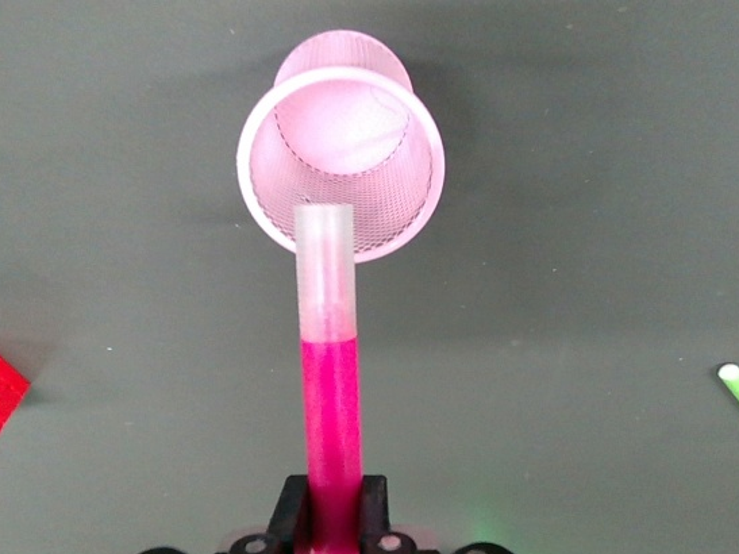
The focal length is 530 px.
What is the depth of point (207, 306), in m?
0.387
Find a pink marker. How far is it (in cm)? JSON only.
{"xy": [326, 226], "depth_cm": 13.0}
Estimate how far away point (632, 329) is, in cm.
41.7
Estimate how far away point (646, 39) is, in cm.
28.4
